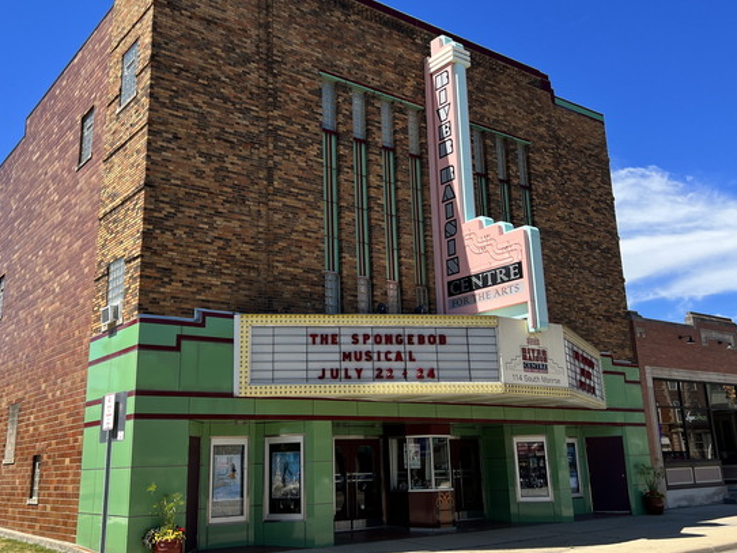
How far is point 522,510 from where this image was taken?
869 inches

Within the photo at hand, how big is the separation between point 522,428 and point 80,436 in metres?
12.3

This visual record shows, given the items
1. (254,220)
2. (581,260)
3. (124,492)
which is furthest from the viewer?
(581,260)

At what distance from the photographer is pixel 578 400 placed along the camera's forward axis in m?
19.9

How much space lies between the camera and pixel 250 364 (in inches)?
643

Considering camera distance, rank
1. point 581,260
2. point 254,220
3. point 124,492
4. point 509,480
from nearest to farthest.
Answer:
point 124,492 → point 254,220 → point 509,480 → point 581,260

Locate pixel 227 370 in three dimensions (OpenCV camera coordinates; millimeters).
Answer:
(-3026, 2011, 16272)

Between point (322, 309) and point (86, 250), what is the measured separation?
20.7 feet

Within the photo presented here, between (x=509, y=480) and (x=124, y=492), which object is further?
(x=509, y=480)

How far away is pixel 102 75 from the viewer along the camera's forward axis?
2065 centimetres

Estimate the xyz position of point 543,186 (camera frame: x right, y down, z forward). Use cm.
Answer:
(595, -306, 2578)

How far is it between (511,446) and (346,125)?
10.4m

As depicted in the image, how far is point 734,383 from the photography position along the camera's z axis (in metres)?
31.7

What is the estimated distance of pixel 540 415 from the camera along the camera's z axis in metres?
22.3

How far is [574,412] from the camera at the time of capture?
919 inches

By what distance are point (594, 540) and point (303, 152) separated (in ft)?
38.0

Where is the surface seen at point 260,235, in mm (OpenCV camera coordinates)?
(-2581, -978, 17976)

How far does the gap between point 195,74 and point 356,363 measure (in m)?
7.90

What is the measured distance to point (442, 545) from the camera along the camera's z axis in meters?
16.9

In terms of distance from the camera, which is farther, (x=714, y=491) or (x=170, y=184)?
(x=714, y=491)

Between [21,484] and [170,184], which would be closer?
[170,184]

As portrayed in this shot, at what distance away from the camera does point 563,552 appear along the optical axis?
1568cm

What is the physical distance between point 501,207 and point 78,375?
13.6m
